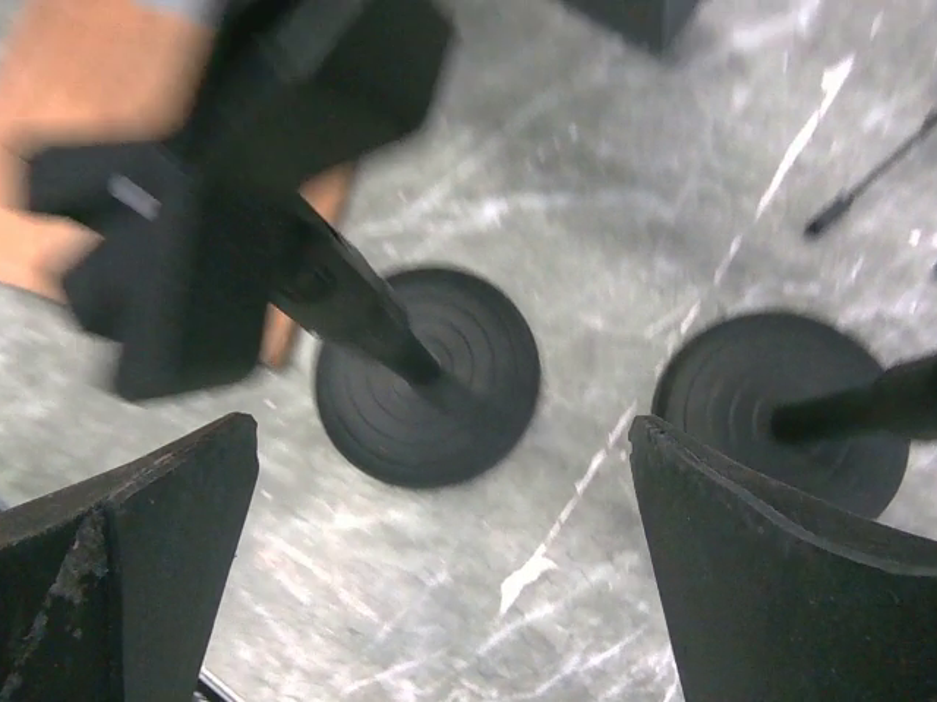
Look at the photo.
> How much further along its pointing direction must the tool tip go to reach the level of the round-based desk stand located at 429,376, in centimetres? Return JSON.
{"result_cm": 9.4}
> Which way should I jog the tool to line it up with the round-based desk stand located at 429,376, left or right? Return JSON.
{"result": "left"}
